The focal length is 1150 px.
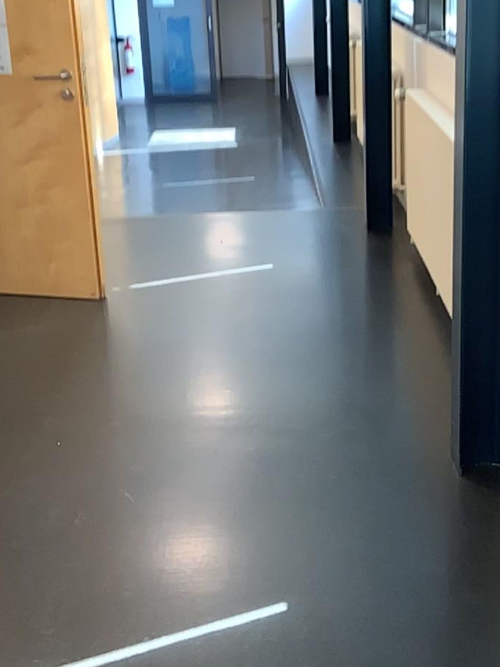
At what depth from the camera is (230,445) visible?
3.78m

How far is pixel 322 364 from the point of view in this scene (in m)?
4.45

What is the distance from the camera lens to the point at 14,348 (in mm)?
4835

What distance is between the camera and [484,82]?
152 inches

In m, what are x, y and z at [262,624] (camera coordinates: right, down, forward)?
(0.03, 0.70, 2.79)

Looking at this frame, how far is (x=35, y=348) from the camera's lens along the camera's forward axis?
15.8 feet

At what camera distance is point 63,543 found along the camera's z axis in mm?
3225

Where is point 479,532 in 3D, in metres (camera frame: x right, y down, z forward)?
(0.64, 0.55, 3.16)

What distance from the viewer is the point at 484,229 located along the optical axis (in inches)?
151

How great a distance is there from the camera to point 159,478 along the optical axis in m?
3.58

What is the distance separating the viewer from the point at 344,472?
356cm
